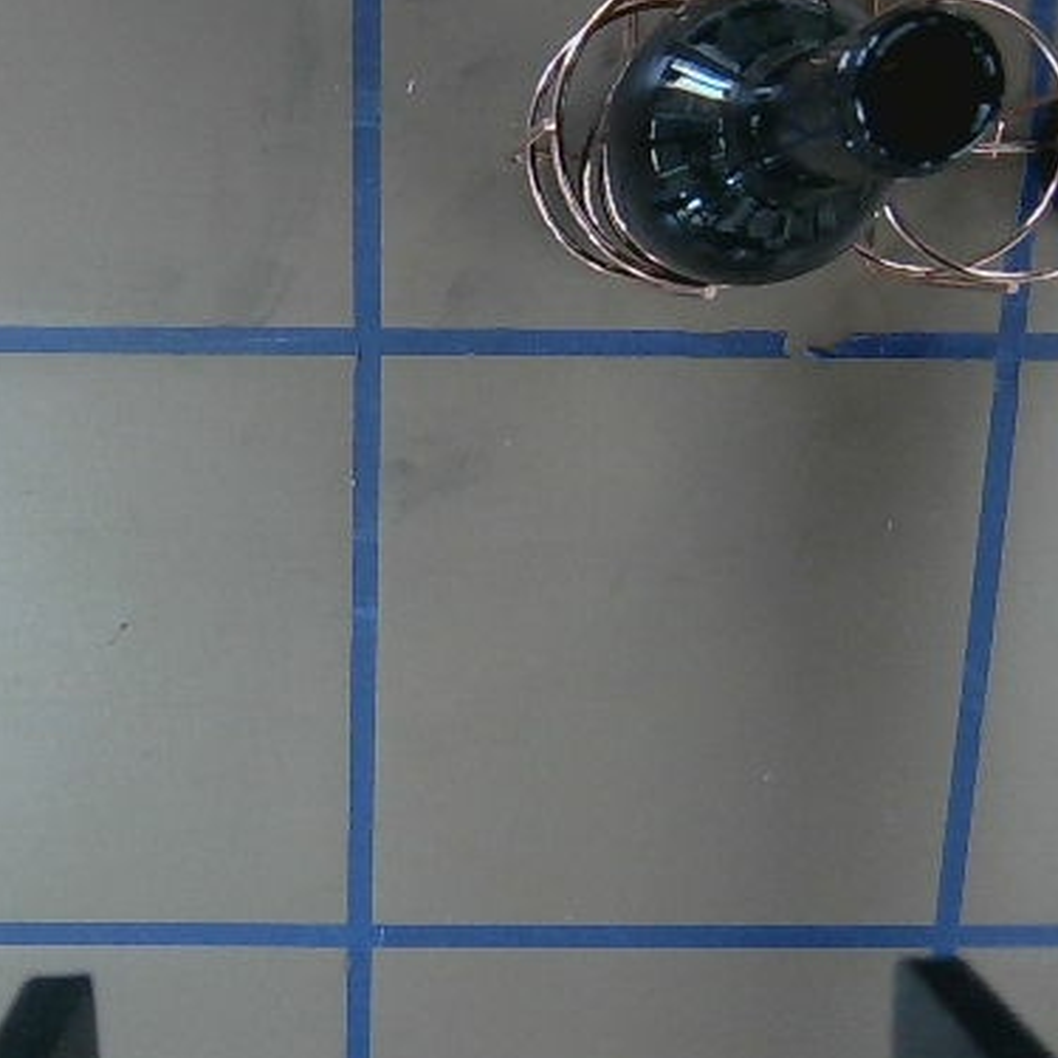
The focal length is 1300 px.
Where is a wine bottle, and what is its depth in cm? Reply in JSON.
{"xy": [768, 117], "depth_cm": 26.7}
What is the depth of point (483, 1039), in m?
0.537
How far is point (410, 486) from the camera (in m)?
0.491
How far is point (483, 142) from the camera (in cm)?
46.6
